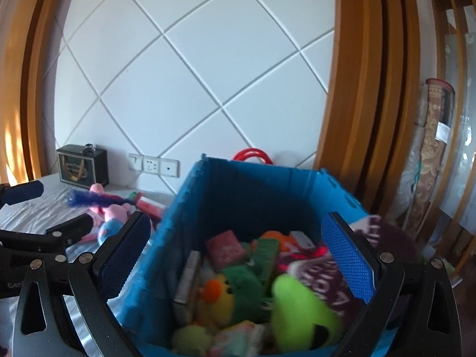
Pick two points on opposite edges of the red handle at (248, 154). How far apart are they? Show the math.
True size ≈ 12.2 cm
Opposite edges: (237, 153), (269, 157)
Size in pixels = √((269 − 237)² + (157 − 153)²) = 32 px
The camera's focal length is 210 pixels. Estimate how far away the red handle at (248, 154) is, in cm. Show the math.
Distance from the camera = focal length × true size ÷ size in pixels = 210 × 12.2 ÷ 32 = 80.1 cm
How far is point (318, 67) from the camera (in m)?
0.80
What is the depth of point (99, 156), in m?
0.80
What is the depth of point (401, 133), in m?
0.73
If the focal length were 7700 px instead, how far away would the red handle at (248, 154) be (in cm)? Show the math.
Distance from the camera = focal length × true size ÷ size in pixels = 7700 × 12.2 ÷ 32 = 2935.6 cm
